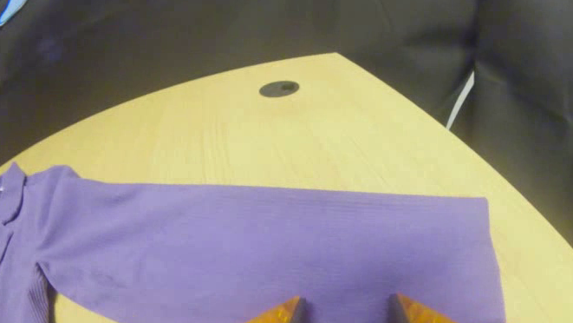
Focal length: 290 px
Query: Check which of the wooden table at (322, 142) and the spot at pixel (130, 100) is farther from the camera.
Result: I'd go with the spot at pixel (130, 100).
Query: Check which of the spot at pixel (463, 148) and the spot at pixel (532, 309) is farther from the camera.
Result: I'd go with the spot at pixel (463, 148).
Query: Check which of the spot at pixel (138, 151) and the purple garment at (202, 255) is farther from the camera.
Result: I'd go with the spot at pixel (138, 151).
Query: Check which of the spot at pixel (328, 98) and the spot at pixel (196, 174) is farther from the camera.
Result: I'd go with the spot at pixel (328, 98).
